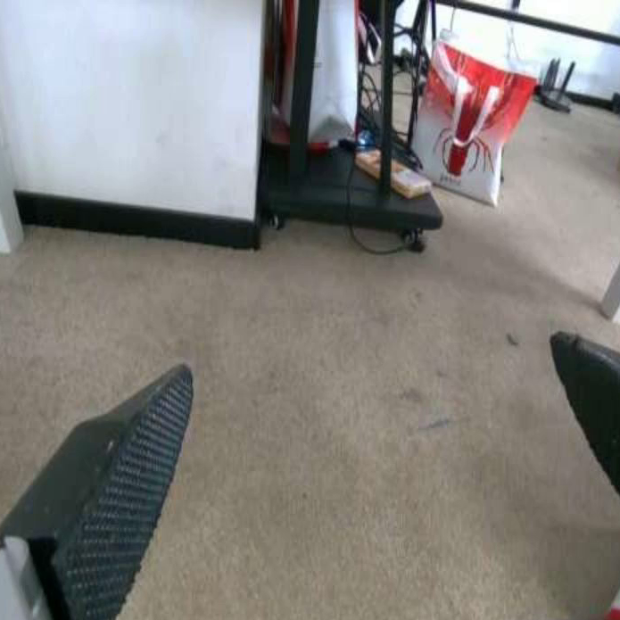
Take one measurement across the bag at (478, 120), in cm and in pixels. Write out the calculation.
True span ~ 25.2 cm
Endpoints: (422, 102), (511, 131)
Span in the image = sqrt((511 - 422)**2 + (131 - 102)**2) = 94 px
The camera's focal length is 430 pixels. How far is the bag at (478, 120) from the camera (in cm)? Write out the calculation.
Distance = focal length * true span / span in the image = 430 * 25.2 / 94 = 115.3 cm
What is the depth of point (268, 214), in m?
0.95
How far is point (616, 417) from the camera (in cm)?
9.2
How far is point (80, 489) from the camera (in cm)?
7.5
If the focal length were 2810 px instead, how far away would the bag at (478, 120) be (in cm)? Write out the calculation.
Distance = focal length * true span / span in the image = 2810 * 25.2 / 94 = 753.3 cm
